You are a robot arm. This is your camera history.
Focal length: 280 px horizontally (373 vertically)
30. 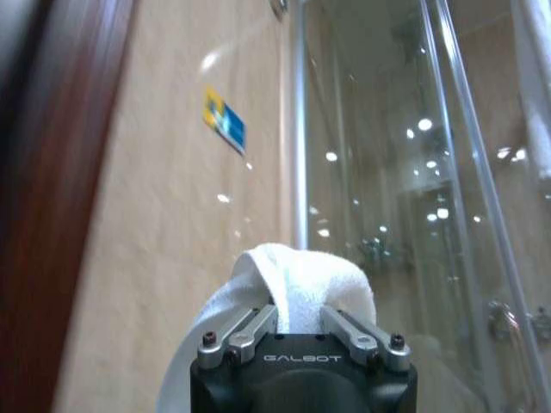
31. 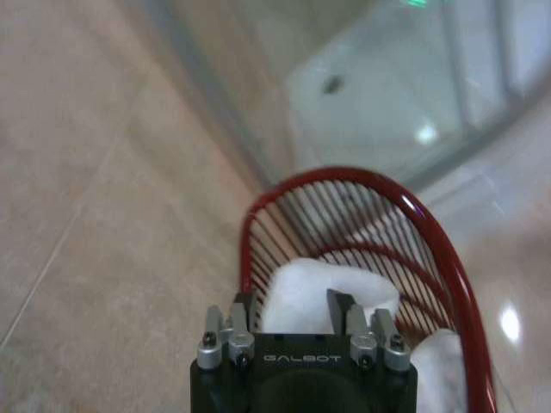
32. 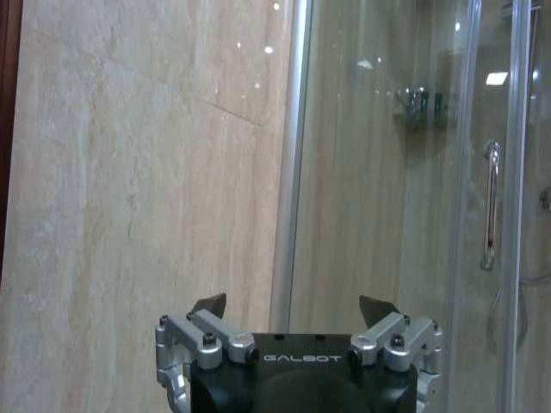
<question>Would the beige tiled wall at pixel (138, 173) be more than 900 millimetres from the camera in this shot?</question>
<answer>no</answer>
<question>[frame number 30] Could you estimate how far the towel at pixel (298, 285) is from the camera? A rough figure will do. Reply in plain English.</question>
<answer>166 millimetres or so.</answer>
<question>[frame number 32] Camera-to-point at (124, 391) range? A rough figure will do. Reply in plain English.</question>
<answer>It's about 454 millimetres away.</answer>
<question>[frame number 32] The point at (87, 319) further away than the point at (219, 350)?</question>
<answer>yes</answer>
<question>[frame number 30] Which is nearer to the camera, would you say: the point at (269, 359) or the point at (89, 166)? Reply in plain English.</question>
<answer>Should be the point at (269, 359).</answer>
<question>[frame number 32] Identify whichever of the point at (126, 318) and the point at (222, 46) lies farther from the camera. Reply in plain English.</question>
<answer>The point at (222, 46), it's more distant.</answer>
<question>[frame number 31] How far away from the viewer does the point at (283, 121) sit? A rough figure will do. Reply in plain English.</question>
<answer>The depth is 444 millimetres.</answer>
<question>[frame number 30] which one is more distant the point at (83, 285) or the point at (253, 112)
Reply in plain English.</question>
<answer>The more distant is the point at (253, 112).</answer>
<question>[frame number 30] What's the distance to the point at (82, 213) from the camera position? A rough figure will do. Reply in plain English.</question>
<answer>Roughly 301 millimetres from the viewpoint.</answer>
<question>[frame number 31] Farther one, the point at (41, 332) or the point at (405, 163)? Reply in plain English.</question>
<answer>Looks like the point at (405, 163).</answer>
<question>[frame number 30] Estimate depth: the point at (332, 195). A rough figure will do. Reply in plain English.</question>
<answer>Somewhere near 781 millimetres.</answer>
